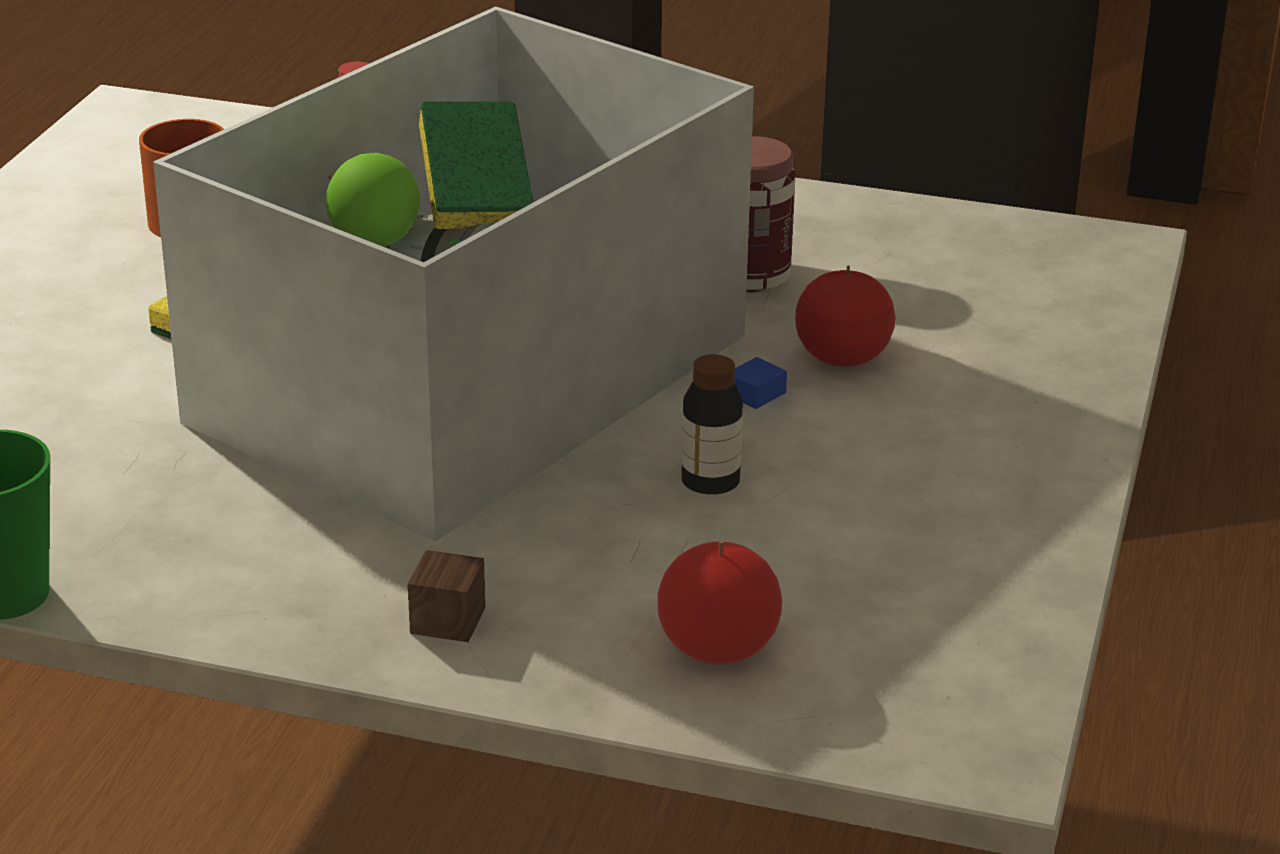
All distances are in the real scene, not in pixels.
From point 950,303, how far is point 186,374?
2.096 ft

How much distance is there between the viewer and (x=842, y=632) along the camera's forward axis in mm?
1653

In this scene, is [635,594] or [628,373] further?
[628,373]

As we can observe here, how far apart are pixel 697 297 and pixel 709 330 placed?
0.041m

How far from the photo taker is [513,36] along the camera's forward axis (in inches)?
79.24

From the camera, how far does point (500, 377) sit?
1739 millimetres

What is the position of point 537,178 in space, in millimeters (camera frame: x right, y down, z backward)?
(-86, -209, -2064)

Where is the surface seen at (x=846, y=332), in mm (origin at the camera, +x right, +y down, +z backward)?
(161, -74, -1913)

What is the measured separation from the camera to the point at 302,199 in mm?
1896

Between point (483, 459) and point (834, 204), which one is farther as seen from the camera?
point (834, 204)

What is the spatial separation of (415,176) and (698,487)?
0.393 metres

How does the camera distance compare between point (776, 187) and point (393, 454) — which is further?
point (776, 187)

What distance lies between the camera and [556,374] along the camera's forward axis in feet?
5.890

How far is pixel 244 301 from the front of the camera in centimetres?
176.1

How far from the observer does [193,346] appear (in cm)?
182.2

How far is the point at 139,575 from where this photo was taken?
1.702 meters

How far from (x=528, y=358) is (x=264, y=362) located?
19.3 centimetres
